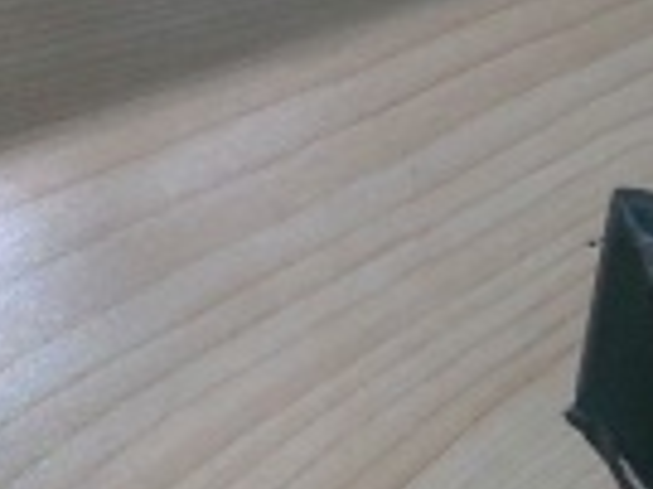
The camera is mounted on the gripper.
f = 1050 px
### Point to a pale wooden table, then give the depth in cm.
282,288, 20 centimetres

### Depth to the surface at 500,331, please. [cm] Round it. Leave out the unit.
22

